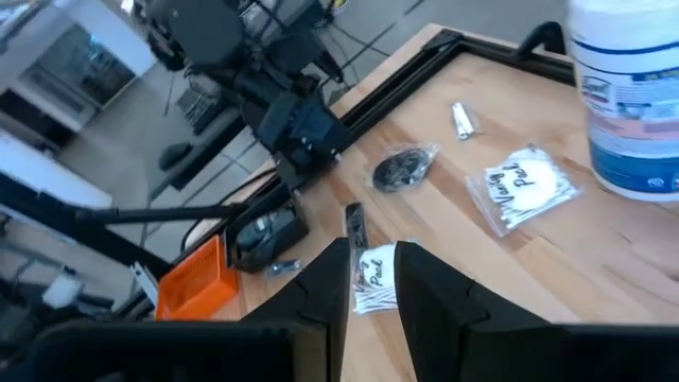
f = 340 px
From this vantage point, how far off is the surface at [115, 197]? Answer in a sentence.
That's 3.68 m.
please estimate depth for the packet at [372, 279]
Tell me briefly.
Depth: 0.44 m.
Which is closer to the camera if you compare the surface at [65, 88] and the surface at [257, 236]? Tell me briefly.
Closer: the surface at [257, 236]
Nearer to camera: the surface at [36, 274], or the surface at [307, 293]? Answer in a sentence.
Pretty sure it's the surface at [307, 293].
